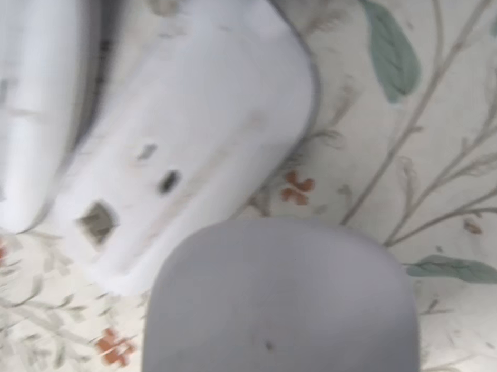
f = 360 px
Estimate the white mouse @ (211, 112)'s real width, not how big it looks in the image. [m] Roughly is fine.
0.05

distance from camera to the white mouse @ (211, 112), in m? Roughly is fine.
0.11

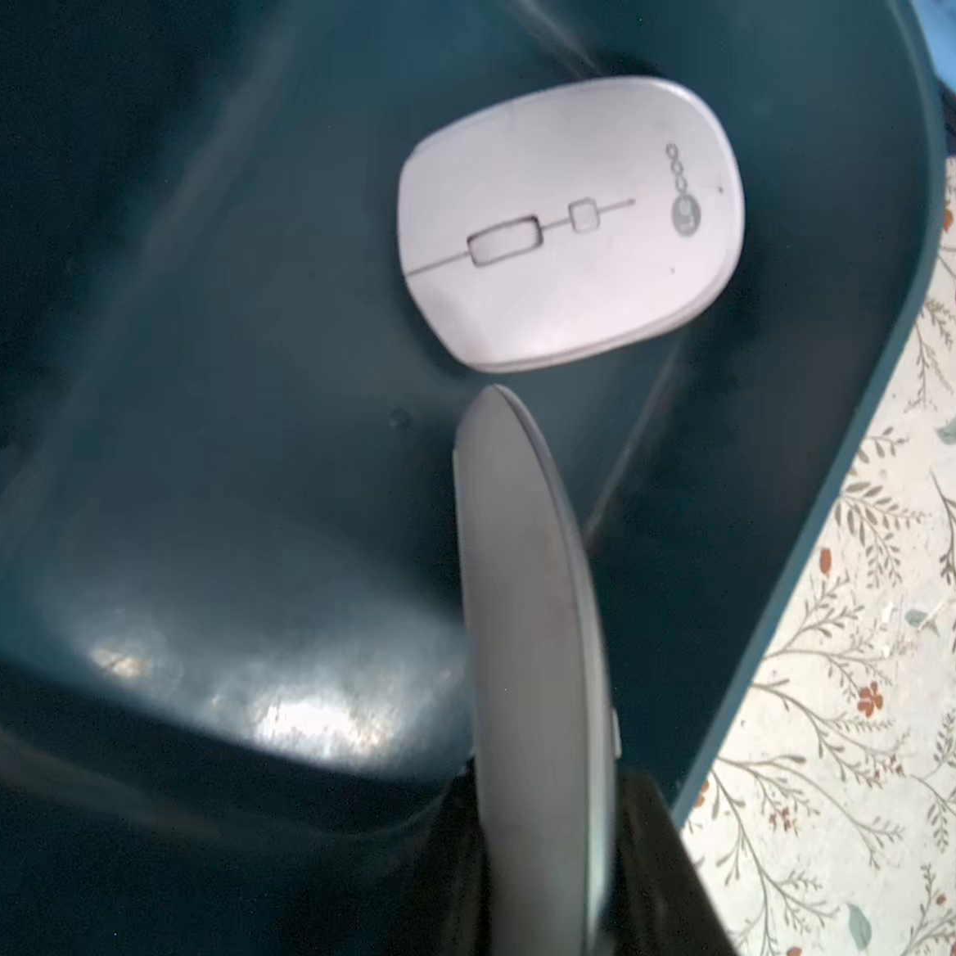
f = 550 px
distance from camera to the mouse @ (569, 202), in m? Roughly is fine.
0.13

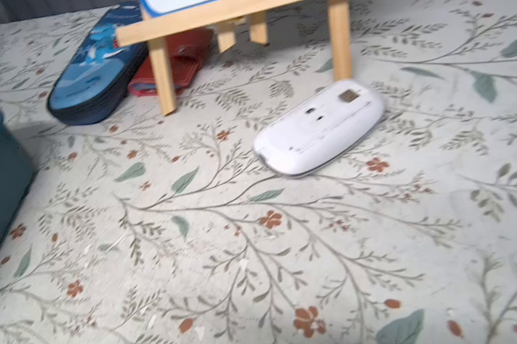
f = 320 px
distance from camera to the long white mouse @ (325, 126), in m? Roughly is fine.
0.25

